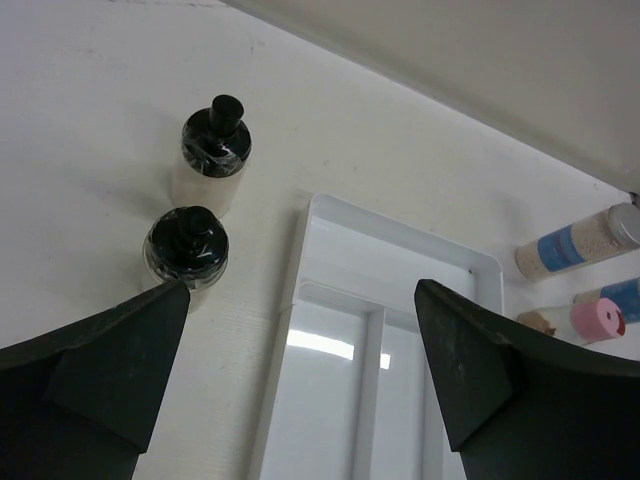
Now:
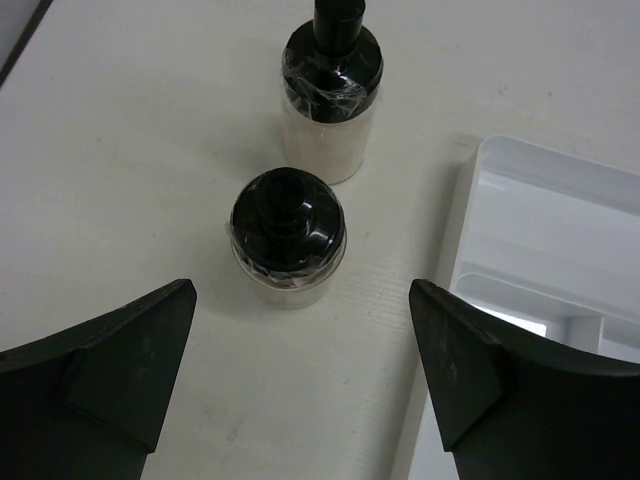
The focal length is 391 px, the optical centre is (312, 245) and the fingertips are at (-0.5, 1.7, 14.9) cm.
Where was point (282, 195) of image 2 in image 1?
[196, 222]
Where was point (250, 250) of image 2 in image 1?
[165, 260]
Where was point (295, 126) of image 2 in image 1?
[185, 177]
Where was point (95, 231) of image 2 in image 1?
out of view
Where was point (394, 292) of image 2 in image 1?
[256, 300]
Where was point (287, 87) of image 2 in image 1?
[185, 151]
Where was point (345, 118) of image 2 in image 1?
[225, 175]
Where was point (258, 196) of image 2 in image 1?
[180, 222]
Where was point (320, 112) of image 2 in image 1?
[209, 170]
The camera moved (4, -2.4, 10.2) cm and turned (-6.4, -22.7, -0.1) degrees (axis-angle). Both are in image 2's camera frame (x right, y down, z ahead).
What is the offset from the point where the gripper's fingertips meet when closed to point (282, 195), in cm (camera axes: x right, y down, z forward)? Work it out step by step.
Match in image 1: (196, 222)
Lens distortion: small
Corrected for the turn = (196, 222) rotated by (6.4, 22.7, 0.1) degrees = (354, 179)
Disparity in x = 354 - 282 = 72 px
Pixels from centre = 354 - 312 = 42 px
Depth = (focal length * move right - pixels from centre * move ahead) / disparity = (391 * 4 - 42 * 10.2) / 72 = (1564 - 428.4) / 72 = 1135.6 / 72 = 15.8 cm
Right of the camera = (x - centre x) * depth / focal length = (282 - 312) * 15.8 / 391 = -1.2 cm
Down from the camera = (y - centre y) * depth / focal length = (195 - 245) * 15.8 / 391 = -2.0 cm
Offset = (right, down, depth) - fingertips = (-1.2, -2.0, 15.8) - (-0.5, 1.7, 14.9) = (-0.7, -3.7, 0.9) cm
Between the fingers? no
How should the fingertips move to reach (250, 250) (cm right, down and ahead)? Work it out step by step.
Match in image 1: (165, 260)
Lens distortion: small
Corrected for the turn = (165, 260) rotated by (6.4, 22.7, 0.1) degrees = (326, 216)
Disparity in x = 326 - 250 = 76 px
Pixels from centre = 326 - 312 = 14 px
Depth = (focal length * move right - pixels from centre * move ahead) / disparity = (391 * 4 - 14 * 10.2) / 76 = (1564 - 142.8) / 76 = 1421.2 / 76 = 18.7 cm
Right of the camera = (x - centre x) * depth / focal length = (250 - 312) * 18.7 / 391 = -3.0 cm
Down from the camera = (y - centre y) * depth / focal length = (250 - 245) * 18.7 / 391 = 0.2 cm
Offset = (right, down, depth) - fingertips = (-3.0, 0.2, 18.7) - (-0.5, 1.7, 14.9) = (-2.5, -1.5, 3.8) cm
Between the fingers? no
